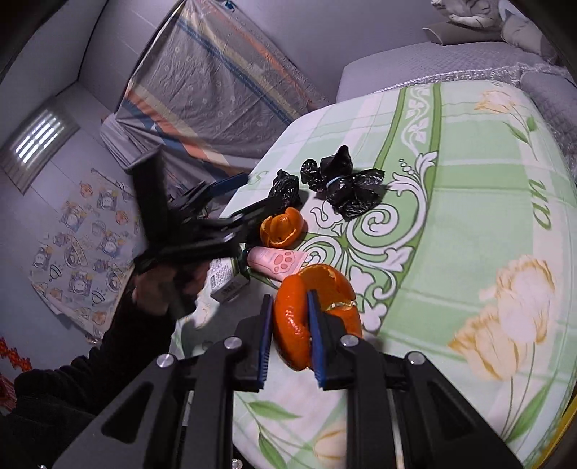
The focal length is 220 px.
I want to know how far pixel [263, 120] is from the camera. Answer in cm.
137.8
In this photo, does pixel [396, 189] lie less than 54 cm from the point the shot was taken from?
yes
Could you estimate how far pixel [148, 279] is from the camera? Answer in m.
0.213
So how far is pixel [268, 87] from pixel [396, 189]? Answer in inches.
52.5
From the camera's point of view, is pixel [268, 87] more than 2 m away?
no
